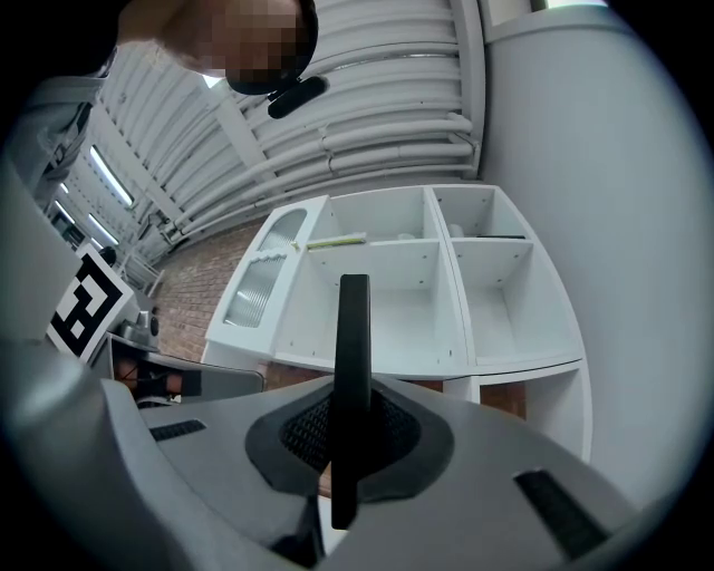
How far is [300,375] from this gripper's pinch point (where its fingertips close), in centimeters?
61.8

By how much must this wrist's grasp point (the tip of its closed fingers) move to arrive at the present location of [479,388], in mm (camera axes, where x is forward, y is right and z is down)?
(118, 210, 120)

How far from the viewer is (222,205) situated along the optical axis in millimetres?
1340

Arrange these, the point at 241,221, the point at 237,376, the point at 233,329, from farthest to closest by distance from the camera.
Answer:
the point at 241,221 > the point at 233,329 > the point at 237,376

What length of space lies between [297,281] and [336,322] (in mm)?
241

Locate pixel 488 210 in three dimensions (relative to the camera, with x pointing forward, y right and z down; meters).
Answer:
(0.565, 0.536, -0.319)

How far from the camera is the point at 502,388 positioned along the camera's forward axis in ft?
1.226

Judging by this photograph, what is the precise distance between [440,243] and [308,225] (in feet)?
1.385

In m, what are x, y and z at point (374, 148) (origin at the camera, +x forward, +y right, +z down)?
(0.994, 0.108, -0.974)

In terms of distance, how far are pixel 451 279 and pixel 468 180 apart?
1.298 m

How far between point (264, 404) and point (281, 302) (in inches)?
14.47

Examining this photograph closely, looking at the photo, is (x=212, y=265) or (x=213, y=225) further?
(x=213, y=225)

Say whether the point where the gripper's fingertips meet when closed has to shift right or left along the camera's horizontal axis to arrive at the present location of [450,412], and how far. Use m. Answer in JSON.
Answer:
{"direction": "right", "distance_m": 0.044}

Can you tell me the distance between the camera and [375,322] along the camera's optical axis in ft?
1.922

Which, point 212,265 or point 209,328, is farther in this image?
point 212,265

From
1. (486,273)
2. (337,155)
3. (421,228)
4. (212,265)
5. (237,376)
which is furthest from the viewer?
(212,265)

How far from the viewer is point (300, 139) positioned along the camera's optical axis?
117.1 centimetres

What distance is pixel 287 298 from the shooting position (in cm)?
40.6

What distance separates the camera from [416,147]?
89.1 centimetres

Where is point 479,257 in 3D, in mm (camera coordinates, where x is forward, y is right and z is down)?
(424, 347, -86)

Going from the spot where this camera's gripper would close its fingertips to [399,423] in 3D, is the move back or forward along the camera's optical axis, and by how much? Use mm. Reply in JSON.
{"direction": "back", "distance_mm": 46}

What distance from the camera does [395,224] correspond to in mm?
730

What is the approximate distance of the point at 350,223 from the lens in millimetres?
752

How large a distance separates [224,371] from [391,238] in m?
0.785

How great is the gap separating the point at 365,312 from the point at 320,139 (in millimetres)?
1319

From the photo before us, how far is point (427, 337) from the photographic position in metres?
0.515

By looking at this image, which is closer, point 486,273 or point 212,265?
point 486,273
